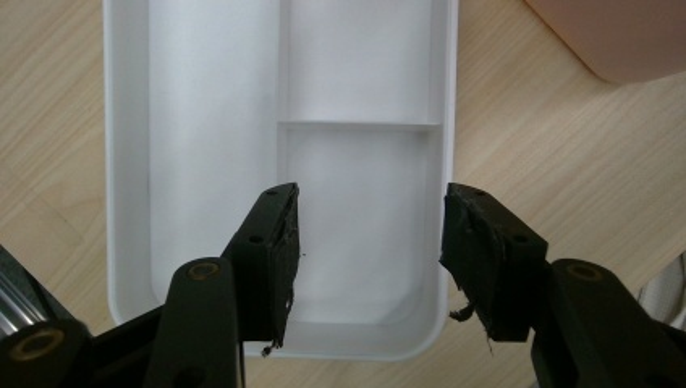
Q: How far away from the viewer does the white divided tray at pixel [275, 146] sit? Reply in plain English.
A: Somewhere near 7.3 inches.
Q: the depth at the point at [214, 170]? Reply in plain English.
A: 7.3 inches from the camera.
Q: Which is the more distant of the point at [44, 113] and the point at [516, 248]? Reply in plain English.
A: My answer is the point at [44, 113].
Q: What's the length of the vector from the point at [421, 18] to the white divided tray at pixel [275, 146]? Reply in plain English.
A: Looks like 3.9 inches.
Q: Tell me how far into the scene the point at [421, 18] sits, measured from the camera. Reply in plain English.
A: The point at [421, 18] sits about 7.0 inches away.
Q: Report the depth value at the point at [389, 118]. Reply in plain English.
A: Its depth is about 7.2 inches.
